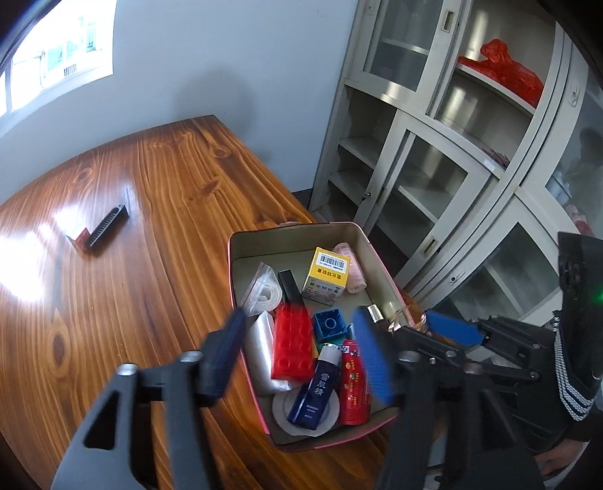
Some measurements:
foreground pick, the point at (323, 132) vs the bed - Can't see any bed.
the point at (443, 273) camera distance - 80.4 cm.
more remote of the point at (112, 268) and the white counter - No white counter in this image.
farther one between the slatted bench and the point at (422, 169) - Slatted bench not visible.
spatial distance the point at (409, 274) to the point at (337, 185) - 64.9 cm.
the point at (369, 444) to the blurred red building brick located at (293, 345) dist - 16.3 cm.
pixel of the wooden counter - (113, 302)
